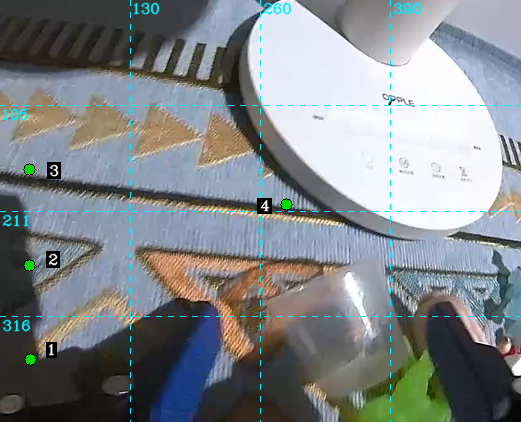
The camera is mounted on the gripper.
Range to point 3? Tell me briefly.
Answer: The camera is separated from point 3 by 129 mm.
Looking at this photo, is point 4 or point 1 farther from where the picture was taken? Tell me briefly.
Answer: Looking at point 4 and point 1, the one further back is point 4.
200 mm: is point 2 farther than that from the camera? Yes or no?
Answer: no
